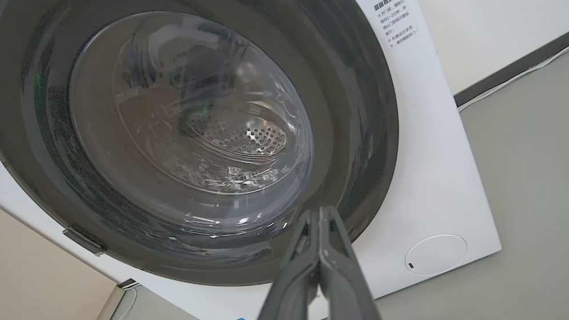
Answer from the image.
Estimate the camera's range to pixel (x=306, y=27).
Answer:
~24.6 centimetres
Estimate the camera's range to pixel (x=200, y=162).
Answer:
~42.4 centimetres
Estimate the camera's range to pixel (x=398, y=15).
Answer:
~26.9 centimetres
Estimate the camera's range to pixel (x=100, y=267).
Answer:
~106.8 centimetres
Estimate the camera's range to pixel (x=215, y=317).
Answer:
~58.6 centimetres
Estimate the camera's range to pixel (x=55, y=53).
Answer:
~30.3 centimetres
